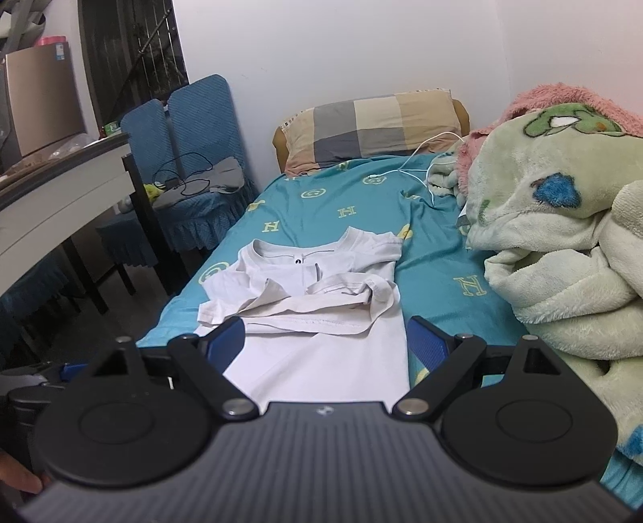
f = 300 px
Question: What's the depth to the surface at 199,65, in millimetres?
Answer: 1218 millimetres

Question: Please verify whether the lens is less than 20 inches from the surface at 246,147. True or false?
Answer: false

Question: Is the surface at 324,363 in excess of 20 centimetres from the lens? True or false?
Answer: true

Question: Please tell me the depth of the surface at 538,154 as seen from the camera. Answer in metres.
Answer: 0.296 metres

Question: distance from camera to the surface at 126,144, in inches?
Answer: 29.5 inches

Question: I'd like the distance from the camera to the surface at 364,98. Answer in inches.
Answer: 43.3 inches

